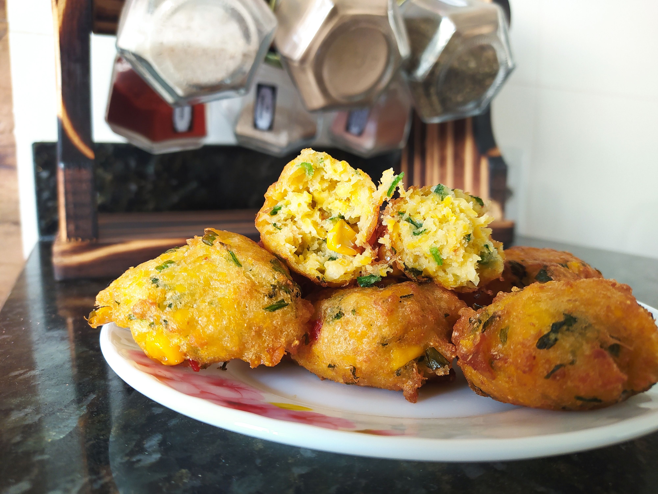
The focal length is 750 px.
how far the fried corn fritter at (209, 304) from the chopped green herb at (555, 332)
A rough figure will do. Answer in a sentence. The fried corn fritter at (209, 304) and the chopped green herb at (555, 332) sit about 106mm from each other.
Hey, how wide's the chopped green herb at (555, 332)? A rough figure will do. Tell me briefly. The chopped green herb at (555, 332) measures 4mm across.
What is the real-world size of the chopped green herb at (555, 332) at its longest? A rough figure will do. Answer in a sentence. The longest visible dimension of the chopped green herb at (555, 332) is 14mm.
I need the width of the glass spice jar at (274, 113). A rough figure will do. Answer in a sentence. The true width of the glass spice jar at (274, 113) is 54mm.
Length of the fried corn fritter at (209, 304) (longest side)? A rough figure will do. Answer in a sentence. The actual length of the fried corn fritter at (209, 304) is close to 69mm.
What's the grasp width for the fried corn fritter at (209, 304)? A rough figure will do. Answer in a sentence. To grasp the fried corn fritter at (209, 304), the gripper must open about 43mm.
